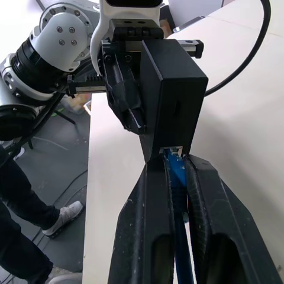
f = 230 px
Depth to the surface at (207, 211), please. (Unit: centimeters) Roughly 6.1 centimeters.
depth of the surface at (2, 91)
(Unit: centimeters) Roughly 26.1 centimeters.
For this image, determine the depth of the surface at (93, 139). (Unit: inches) Roughly 16.0 inches.
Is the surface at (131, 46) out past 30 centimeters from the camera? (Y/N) N.
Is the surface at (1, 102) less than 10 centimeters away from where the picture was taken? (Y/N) N.
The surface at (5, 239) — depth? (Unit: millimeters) Roughly 875 millimeters.
